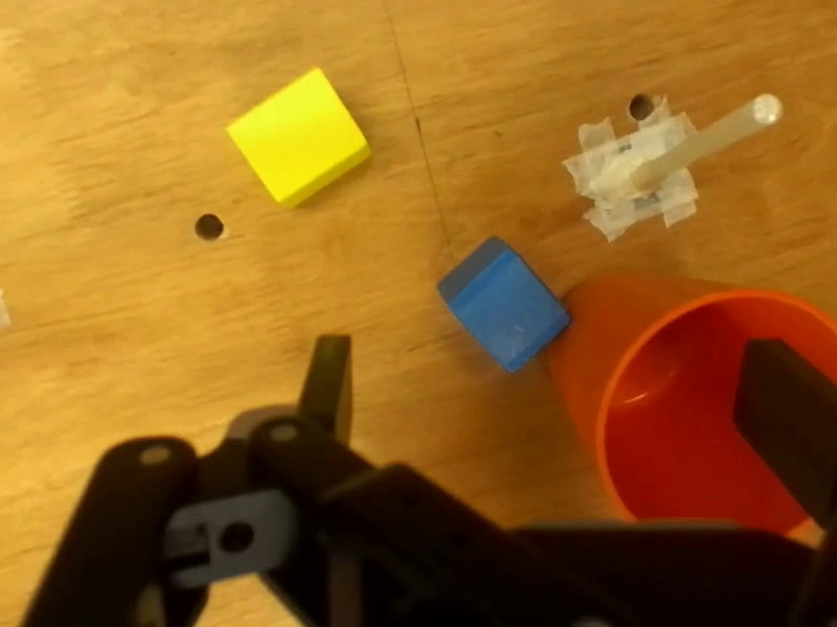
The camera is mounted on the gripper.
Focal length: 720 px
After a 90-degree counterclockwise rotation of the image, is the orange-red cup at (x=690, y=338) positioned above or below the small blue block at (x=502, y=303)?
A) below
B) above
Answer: B
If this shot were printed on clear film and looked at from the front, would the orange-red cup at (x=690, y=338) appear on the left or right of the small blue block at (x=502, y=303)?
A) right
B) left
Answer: A
